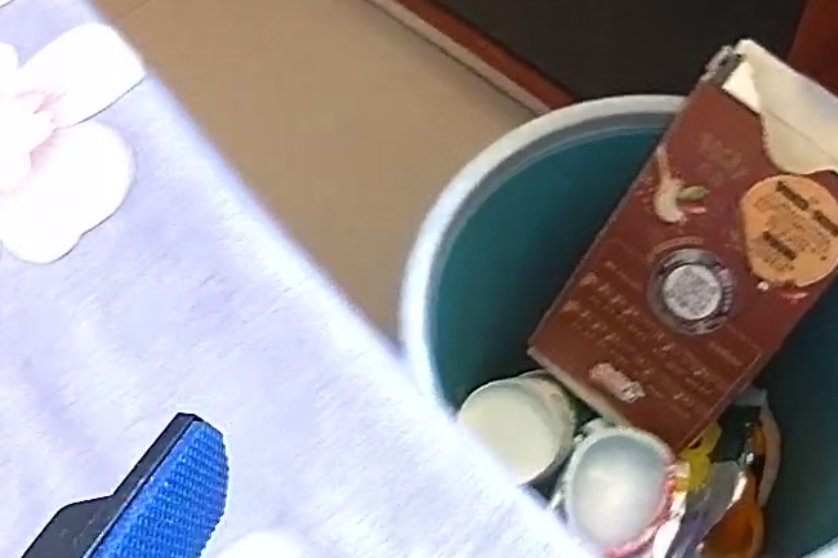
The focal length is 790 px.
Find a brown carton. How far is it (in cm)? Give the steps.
Pixel: (766, 182)
Edge pixels: (628, 191), (802, 315)
Size in the image = √((802 − 628)² + (315 − 191)²) = 214 px
Real size ≈ 10.0 cm
Depth = focal length × real size / size in the image = 790 × 10.0 / 214 = 36.9 cm
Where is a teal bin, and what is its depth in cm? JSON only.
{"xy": [515, 223], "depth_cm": 37.7}
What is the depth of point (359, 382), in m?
0.229
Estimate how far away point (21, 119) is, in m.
0.285
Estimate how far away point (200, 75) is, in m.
0.965
